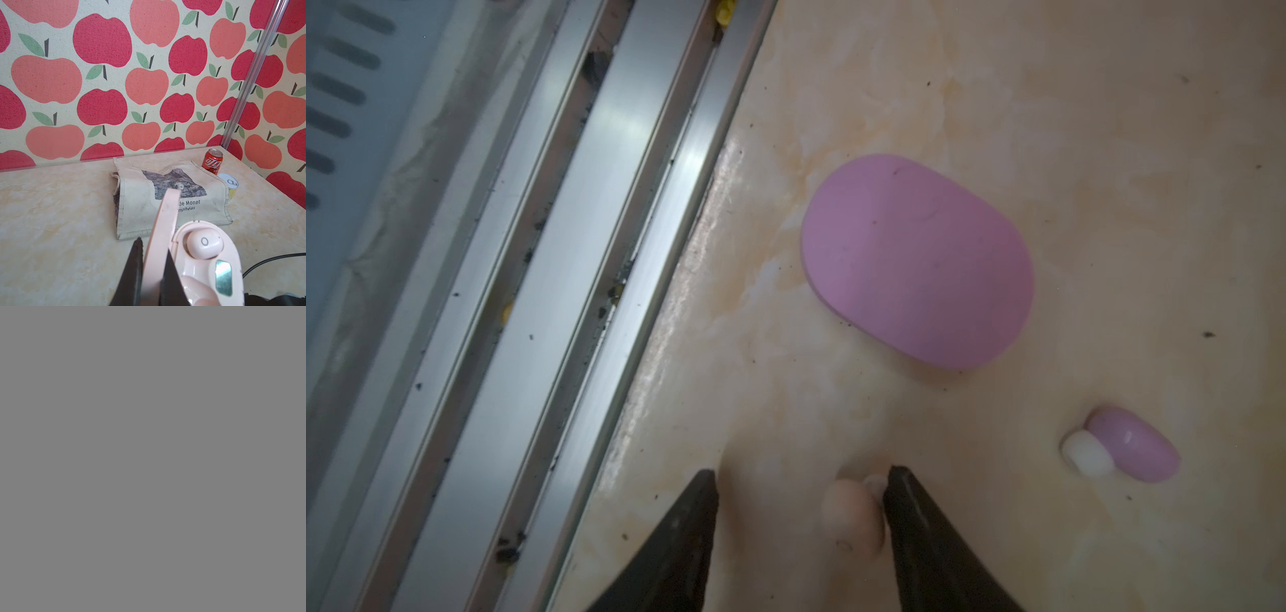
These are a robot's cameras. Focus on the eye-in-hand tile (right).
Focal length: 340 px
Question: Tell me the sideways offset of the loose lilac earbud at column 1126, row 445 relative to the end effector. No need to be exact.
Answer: 9cm right

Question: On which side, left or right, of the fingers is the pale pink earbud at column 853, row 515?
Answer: right

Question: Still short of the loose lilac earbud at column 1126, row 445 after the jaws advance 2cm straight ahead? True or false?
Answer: false

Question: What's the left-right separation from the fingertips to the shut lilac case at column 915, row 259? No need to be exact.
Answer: 3cm right

